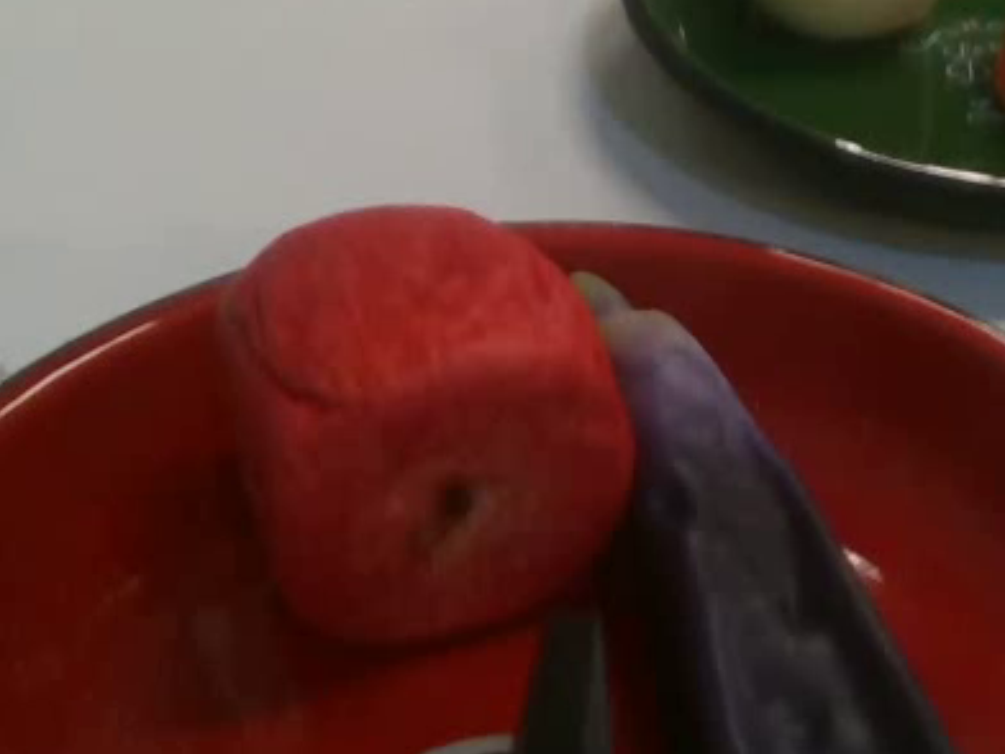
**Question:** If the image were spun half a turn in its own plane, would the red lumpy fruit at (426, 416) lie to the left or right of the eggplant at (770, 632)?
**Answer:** right

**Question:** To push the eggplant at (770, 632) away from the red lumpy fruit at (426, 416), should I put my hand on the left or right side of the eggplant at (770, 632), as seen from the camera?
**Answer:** left

